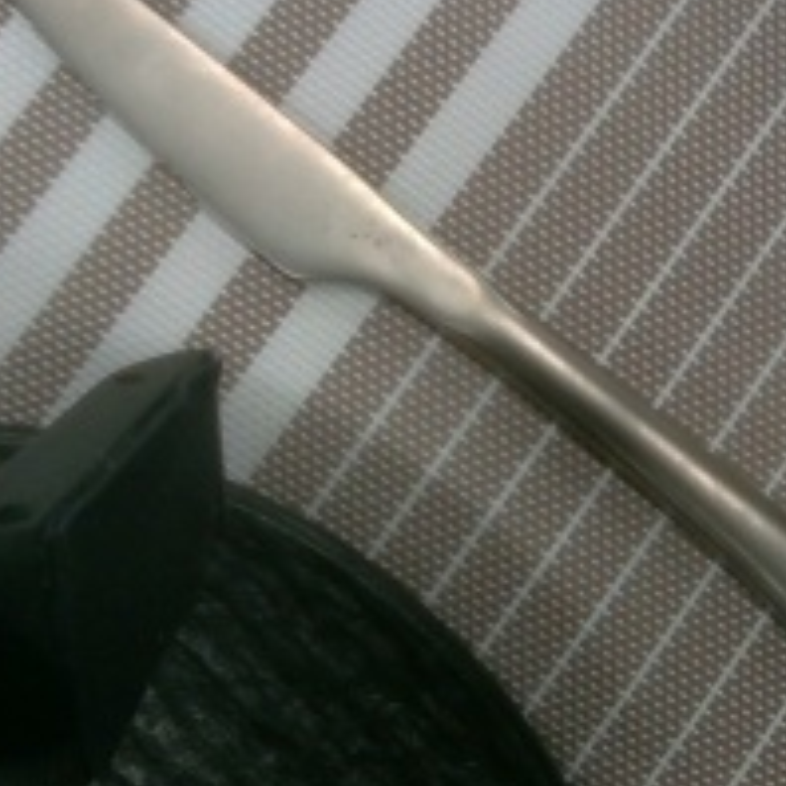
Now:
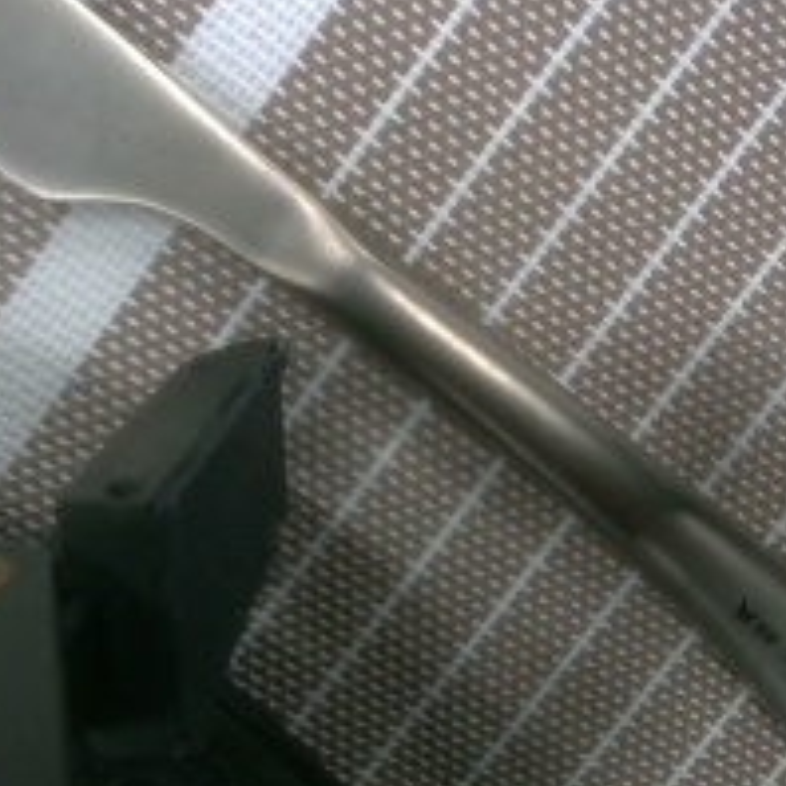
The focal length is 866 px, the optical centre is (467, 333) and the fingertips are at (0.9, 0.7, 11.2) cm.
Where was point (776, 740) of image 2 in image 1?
out of view
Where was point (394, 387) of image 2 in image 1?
[531, 415]
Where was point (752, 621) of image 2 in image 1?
out of view
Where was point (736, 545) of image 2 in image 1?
out of view
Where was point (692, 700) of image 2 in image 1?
[770, 673]
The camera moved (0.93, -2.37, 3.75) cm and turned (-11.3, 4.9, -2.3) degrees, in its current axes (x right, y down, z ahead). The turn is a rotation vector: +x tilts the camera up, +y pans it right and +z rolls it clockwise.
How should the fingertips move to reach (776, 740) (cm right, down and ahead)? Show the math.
Same point in image 1: out of view, so can't triangulate
Estimated depth ≈ 13.1 cm
Right of the camera = (x − centre x) × depth ÷ focal length = (776 − 467) × 13.1 ÷ 866 = 4.7 cm
Down from the camera = (y − centre y) × depth ÷ focal length = (740 − 333) × 13.1 ÷ 866 = 6.2 cm
From the fingertips = (right, down, depth) − fingertips = (4.7, 6.2, 13.1) − (0.9, 0.7, 11.2) = (3.8, 5.5, 1.9) cm
If I closed now, would that point be between the fingertips? no
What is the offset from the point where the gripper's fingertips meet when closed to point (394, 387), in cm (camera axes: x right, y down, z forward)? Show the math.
Same point in image 1: (531, 415)
Lens distortion: small
Corrected for the turn = (531, 415) rotated by (11.3, -4.9, 2.3) degrees = (457, 245)
Disparity in y = 245 − 387 = -142 px
Pixels from centre = 245 − 333 = -88 px
Depth = (focal length × move down − pixels from centre × move ahead) ÷ disparity = (866 × (-2.37) − (-88) × 3.75) ÷ (-142) = (-2052.42 − (-330)) ÷ (-142) = -1722.42 ÷ (-142) = 12.1 cm
Right of the camera = (x − centre x) × depth ÷ focal length = (394 − 467) × 12.1 ÷ 866 = -1.0 cm
Down from the camera = (y − centre y) × depth ÷ focal length = (387 − 333) × 12.1 ÷ 866 = 0.8 cm
From the fingertips = (right, down, depth) − fingertips = (-1.0, 0.8, 12.1) − (0.9, 0.7, 11.2) = (-1.9, 0.1, 0.9) cm
If I closed now, would that point be between the fingertips? maybe
